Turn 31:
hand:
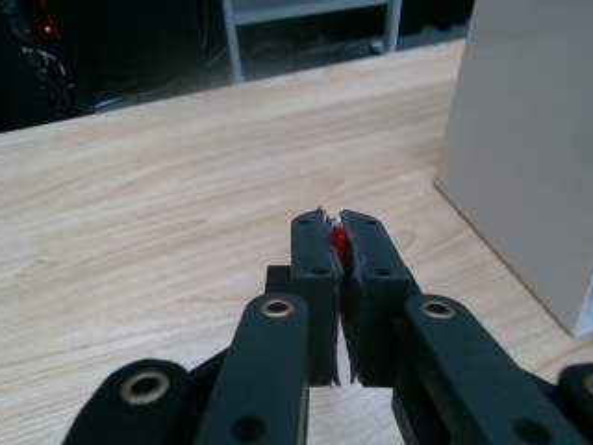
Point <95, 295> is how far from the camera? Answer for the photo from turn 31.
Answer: Depth: 8.7 inches.
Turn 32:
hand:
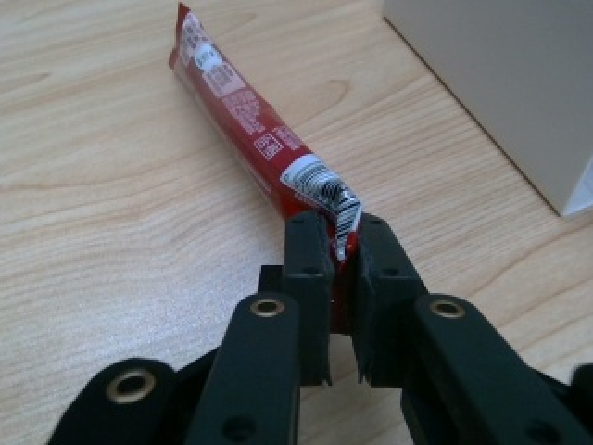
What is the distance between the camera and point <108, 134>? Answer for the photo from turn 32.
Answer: Approximately 6.1 inches.
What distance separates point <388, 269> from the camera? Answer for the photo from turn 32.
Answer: Looks like 3.2 inches.
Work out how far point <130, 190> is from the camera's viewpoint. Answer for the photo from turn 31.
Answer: It's 11.2 inches away.
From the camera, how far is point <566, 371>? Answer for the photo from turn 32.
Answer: 4.3 inches, roughly.
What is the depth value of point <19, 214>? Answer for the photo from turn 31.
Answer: About 10.7 inches from the camera.
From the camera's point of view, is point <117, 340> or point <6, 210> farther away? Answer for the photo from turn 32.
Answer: That would be point <6, 210>.
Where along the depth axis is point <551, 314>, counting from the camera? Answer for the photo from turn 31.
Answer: About 8.0 inches.
